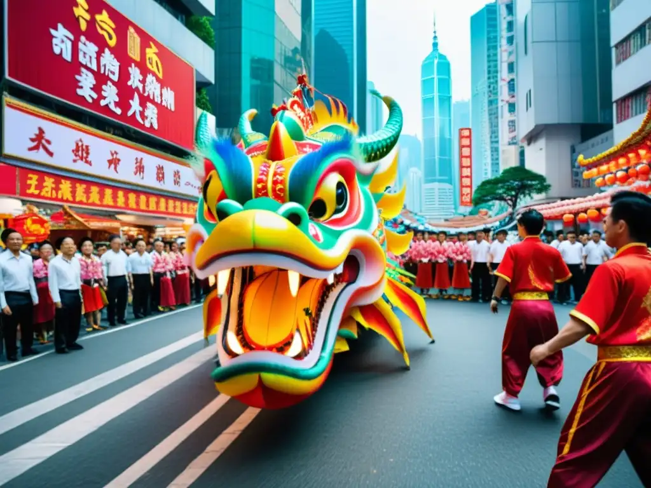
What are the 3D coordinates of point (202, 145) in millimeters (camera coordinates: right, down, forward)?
(-1068, -858, 4344)

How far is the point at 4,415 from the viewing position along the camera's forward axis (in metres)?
4.01

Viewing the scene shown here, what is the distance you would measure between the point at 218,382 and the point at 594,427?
81.9 inches

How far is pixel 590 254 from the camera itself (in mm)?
10391

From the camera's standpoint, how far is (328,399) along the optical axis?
4203 millimetres

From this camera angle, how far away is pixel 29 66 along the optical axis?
11.7m

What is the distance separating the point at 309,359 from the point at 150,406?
1.71 m

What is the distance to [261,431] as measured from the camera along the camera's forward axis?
11.5 feet

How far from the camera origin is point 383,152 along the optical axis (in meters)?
4.67

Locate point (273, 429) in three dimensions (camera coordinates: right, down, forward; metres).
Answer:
(-0.37, 1.32, 3.54)

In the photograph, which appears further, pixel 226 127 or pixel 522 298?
pixel 226 127

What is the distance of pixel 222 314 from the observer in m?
3.59

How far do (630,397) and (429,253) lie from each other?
9.80 meters

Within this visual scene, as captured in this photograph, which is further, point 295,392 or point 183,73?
point 183,73

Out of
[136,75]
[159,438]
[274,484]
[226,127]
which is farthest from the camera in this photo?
[226,127]

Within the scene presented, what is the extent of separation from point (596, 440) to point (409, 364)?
3.29 metres

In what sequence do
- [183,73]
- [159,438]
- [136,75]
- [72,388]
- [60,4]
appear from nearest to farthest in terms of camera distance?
[159,438] < [72,388] < [60,4] < [136,75] < [183,73]

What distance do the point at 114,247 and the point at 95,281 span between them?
668mm

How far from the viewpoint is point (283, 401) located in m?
3.14

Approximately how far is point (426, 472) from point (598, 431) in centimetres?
109

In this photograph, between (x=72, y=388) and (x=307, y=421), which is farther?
(x=72, y=388)

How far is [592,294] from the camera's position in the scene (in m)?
2.11

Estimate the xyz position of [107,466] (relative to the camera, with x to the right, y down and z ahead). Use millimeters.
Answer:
(-1309, 1335, 2998)
